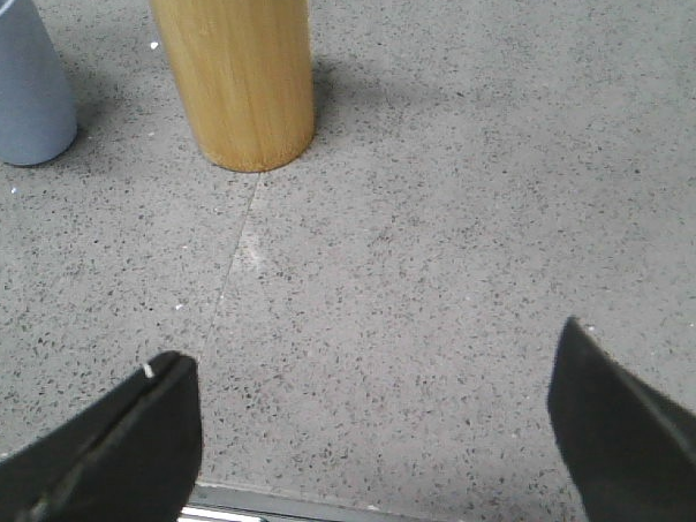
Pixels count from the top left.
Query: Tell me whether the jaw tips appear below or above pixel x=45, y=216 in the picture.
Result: Below.
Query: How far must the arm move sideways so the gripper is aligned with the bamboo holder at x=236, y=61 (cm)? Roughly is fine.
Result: left by 7
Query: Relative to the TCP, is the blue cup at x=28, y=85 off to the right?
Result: No.
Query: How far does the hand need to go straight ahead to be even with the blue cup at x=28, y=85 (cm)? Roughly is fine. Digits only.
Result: 23
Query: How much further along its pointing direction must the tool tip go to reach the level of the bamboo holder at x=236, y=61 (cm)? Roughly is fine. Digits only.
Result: 20
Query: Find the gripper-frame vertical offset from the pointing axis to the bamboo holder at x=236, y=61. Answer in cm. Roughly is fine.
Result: up by 5
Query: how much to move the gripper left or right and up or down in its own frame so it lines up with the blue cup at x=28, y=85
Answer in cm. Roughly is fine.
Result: left by 19 and up by 4
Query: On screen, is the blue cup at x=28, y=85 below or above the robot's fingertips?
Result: Above.
